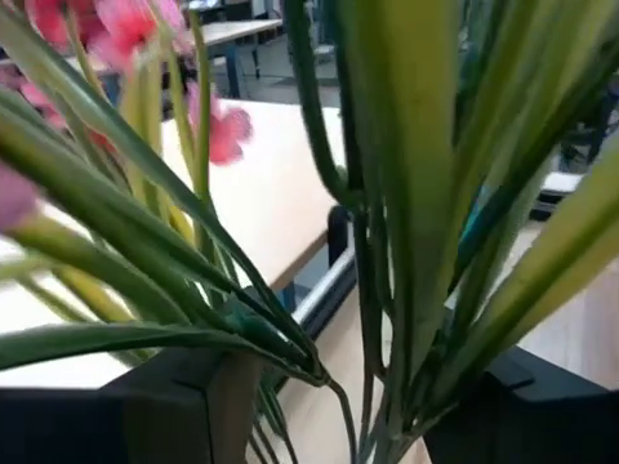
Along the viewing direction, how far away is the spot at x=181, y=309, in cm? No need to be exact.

Maybe 9 cm.

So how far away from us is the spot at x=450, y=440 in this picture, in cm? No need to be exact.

Close to 8 cm.

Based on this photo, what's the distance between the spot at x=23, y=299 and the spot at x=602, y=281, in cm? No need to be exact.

About 73 cm apart.

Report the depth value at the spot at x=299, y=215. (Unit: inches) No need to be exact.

The camera is 27 in from the spot at x=299, y=215.

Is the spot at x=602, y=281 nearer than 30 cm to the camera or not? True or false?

False

